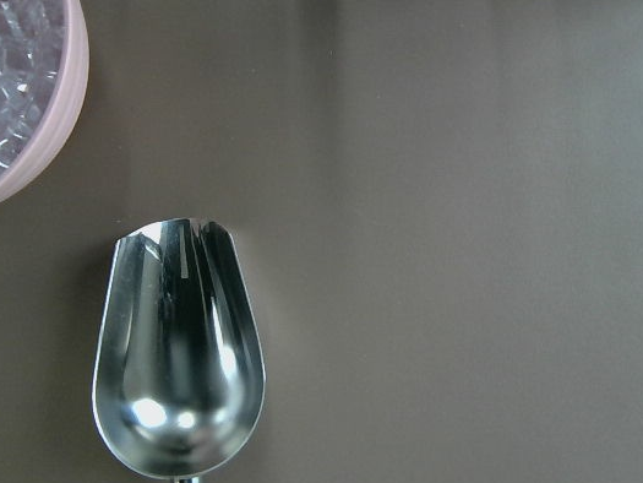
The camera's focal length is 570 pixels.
viewer distance to point (615, 189) (m)	0.355
point (345, 349) depth value (m)	0.356
point (60, 166) / point (345, 349) distance (m)	0.213
3D distance between point (412, 310) and point (224, 42) (m)	0.206
point (412, 310) camera range (m)	0.356
sensor-to-point (396, 175) distance (m)	0.355
